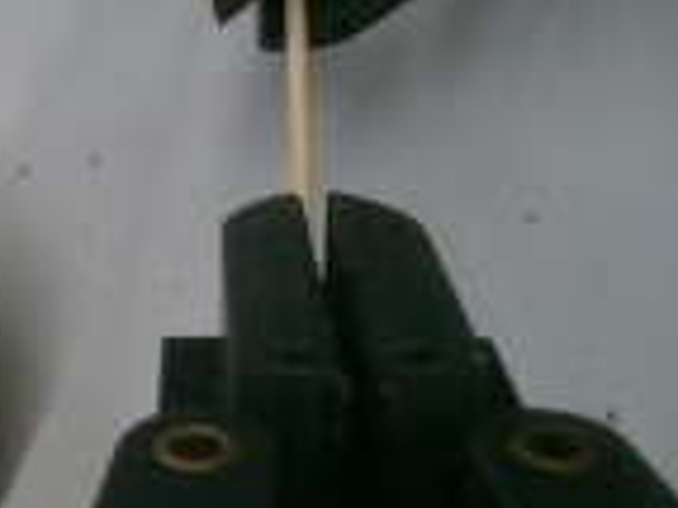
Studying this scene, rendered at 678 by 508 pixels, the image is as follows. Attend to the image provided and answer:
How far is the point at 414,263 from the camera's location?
0.09m

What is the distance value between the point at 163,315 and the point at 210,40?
4.6cm

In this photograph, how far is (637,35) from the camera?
0.17 m

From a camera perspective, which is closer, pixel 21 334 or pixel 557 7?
pixel 21 334

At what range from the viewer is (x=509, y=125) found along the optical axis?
0.17m

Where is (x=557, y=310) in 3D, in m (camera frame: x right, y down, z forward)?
(0.032, 0.008, 0.158)

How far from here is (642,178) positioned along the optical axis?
165 mm

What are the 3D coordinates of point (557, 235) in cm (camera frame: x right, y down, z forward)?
(3.2, -0.3, 16.1)

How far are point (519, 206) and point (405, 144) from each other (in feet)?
0.07

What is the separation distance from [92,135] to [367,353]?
92mm

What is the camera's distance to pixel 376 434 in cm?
7.7

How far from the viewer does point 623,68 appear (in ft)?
0.56

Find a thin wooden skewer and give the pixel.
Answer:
[301, 130]

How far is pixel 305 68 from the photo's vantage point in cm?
13.7

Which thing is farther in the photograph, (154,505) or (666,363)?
(666,363)

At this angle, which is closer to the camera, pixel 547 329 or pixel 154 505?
pixel 154 505

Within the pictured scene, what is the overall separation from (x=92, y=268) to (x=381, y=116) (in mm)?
51

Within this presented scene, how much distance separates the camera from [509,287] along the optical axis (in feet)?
0.52
